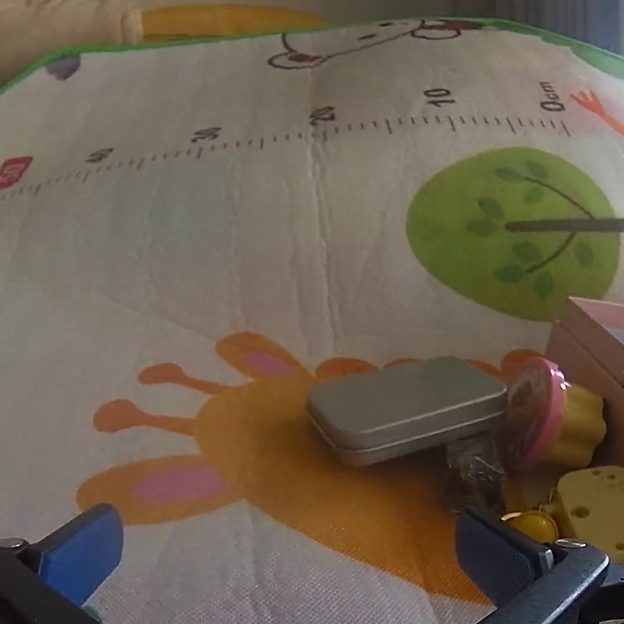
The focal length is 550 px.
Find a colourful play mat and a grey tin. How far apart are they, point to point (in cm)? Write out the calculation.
Colourful play mat: at (213, 247), depth ≈ 37.5 cm
Grey tin: at (403, 408), depth ≈ 24.3 cm
Offset across the image ≈ 14.8 cm
Depth offset = 37.5 − 24.3 = 13.2 cm
Distance = √(offset across the image² + depth offset²) = √(14.8² + 13.2²) = 19.8 cm
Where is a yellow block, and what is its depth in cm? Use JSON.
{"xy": [608, 515], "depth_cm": 18.8}
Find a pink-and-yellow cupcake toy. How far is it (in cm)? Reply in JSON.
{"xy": [557, 423], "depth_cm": 22.3}
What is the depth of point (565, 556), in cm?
9.4
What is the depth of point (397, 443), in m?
0.234
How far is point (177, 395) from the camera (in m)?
0.287
